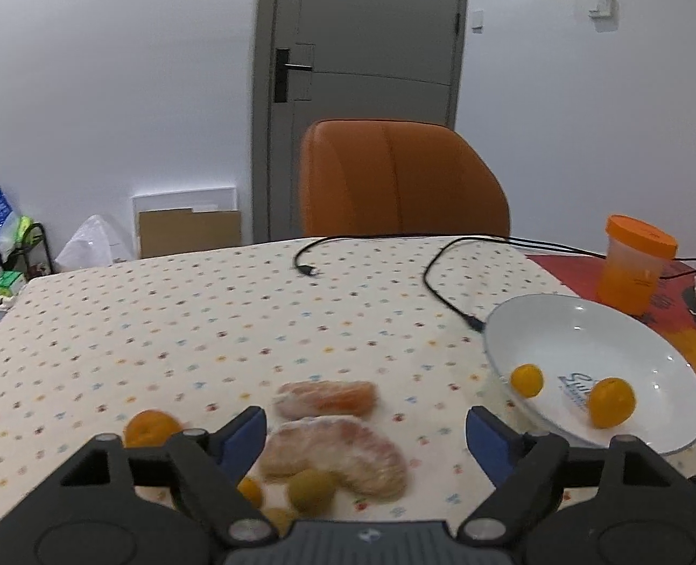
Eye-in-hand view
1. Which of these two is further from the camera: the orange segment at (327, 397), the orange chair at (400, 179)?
the orange chair
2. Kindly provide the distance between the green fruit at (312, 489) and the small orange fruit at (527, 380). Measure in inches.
about 6.6 in
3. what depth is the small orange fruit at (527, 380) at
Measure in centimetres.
about 25.8 cm
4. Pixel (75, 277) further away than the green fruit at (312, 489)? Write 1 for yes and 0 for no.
1
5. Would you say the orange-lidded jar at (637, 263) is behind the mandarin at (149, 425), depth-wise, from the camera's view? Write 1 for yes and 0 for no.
1
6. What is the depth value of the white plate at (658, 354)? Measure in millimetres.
about 287 mm
